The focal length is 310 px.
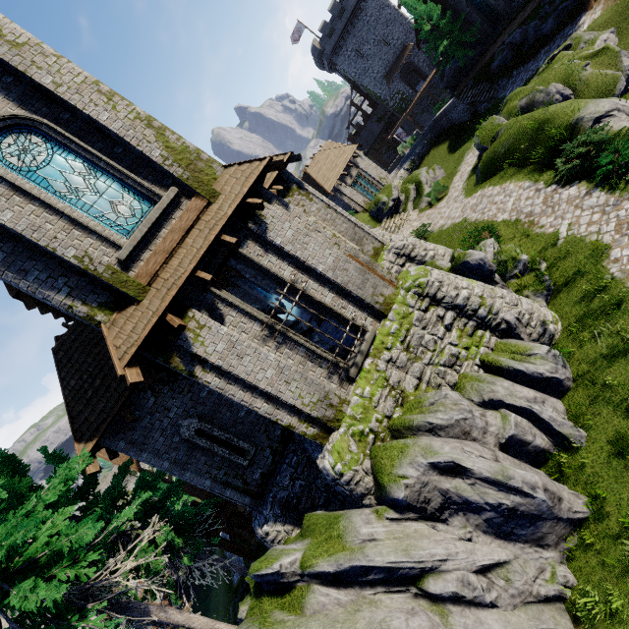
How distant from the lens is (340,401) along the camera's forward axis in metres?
9.16

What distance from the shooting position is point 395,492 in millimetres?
7527

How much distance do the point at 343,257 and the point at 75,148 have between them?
7.74m

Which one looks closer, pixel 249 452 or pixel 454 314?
pixel 454 314

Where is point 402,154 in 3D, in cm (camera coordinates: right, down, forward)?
(1176, -2134, 4203)

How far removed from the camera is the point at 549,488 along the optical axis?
708 centimetres

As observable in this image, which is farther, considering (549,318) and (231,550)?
(231,550)

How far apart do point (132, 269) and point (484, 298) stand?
10464mm

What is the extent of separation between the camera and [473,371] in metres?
9.93

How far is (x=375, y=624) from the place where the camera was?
6598mm

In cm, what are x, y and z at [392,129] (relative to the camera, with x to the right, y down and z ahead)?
(1299, -3080, 5228)

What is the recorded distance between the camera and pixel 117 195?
8383 millimetres

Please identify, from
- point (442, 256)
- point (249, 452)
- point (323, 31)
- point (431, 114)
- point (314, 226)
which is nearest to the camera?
point (314, 226)

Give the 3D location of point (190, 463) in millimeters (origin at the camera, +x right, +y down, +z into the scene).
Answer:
(-4142, 4960, 10477)

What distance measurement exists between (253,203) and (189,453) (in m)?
8.32

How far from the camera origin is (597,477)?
7.61 metres

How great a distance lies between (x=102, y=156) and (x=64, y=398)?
7.46 metres

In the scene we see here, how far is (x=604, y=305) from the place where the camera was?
960cm

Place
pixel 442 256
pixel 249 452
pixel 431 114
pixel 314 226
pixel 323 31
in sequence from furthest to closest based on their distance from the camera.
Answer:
1. pixel 431 114
2. pixel 323 31
3. pixel 442 256
4. pixel 249 452
5. pixel 314 226

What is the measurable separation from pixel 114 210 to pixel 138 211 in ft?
1.81

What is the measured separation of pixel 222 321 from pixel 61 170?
18.3 feet

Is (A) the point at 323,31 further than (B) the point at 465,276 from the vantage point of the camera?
Yes

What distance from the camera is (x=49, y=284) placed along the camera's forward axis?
7637 mm
